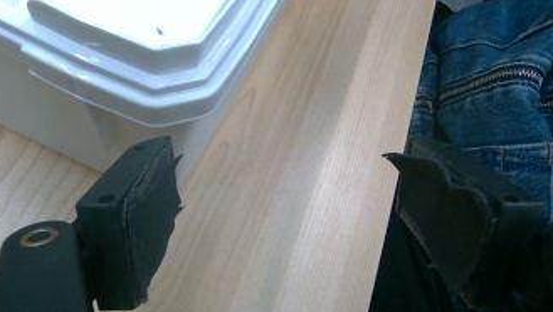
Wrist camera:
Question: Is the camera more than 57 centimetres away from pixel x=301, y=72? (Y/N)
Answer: N

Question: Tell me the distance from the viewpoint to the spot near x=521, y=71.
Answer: about 26.9 centimetres

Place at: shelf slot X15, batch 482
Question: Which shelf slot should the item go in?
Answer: Slot X15

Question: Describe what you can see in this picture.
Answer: Two dark gripper fingers with ragged edges reach over a pale wood-grain surface, with a white lidded container at the upper left and blue denim with a zip at the right.

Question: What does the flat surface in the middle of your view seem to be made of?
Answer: Light wood or wood laminate

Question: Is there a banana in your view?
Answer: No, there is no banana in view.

